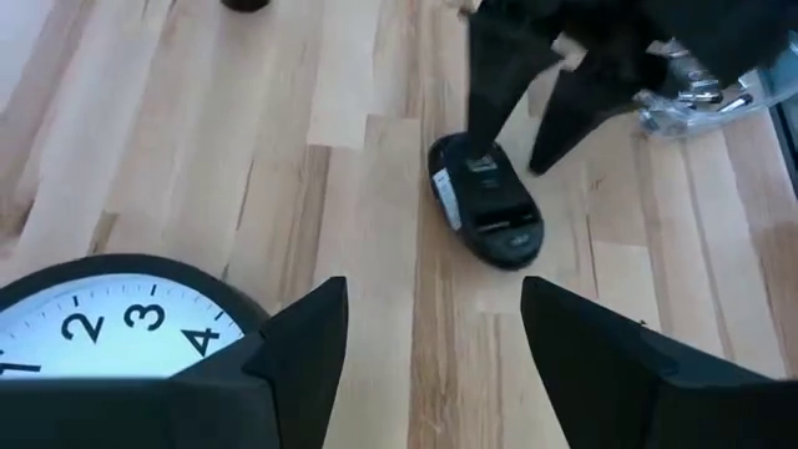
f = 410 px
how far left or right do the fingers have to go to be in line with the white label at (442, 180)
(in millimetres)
17 mm to the right

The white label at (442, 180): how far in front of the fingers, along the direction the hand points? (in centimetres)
Approx. 17.6 cm

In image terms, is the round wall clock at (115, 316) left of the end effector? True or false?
True

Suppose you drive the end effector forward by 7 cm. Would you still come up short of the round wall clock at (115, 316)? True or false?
True

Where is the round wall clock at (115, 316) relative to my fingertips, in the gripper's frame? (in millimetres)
178 mm to the left, then 72 mm down, then 105 mm forward

